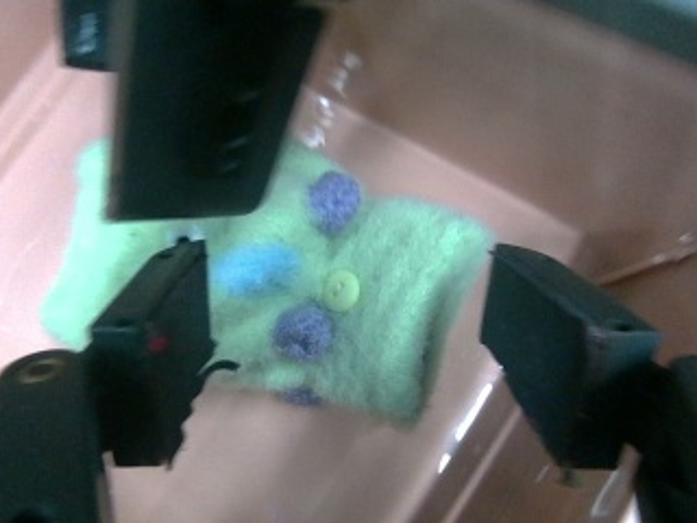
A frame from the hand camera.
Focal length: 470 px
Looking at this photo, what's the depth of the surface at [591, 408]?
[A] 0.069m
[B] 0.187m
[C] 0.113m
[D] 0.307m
[A] 0.069m
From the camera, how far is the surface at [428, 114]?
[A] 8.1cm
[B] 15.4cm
[B] 15.4cm
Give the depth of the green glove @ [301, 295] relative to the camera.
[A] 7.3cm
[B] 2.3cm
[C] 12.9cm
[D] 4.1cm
[C] 12.9cm
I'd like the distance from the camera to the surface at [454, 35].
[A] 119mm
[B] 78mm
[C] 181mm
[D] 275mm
[A] 119mm
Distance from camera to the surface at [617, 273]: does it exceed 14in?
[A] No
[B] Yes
[A] No
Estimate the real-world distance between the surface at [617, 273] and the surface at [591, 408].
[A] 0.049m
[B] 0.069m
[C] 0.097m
[C] 0.097m
